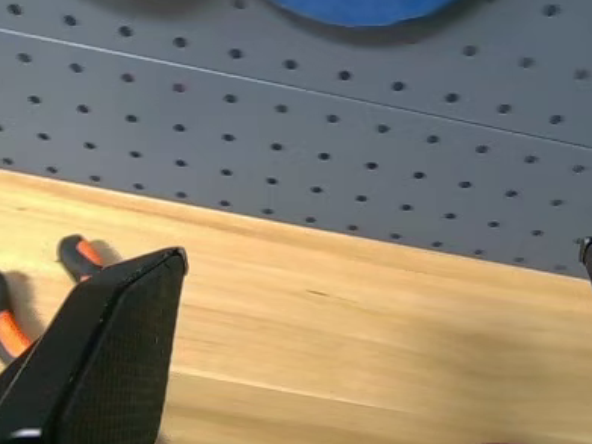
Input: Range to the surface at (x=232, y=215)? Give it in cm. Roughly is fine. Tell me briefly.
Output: About 31 cm from the camera.
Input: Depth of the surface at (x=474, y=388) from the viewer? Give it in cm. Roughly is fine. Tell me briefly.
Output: Around 28 cm.
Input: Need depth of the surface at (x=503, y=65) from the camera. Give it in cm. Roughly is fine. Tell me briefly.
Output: Approximately 27 cm.
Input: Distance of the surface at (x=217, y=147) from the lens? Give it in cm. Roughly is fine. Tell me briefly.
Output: The depth is 32 cm.
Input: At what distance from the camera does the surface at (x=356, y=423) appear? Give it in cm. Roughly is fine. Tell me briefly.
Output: Close to 26 cm.
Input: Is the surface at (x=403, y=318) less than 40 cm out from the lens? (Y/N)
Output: Y
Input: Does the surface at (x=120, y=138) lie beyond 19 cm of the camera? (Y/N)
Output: Y
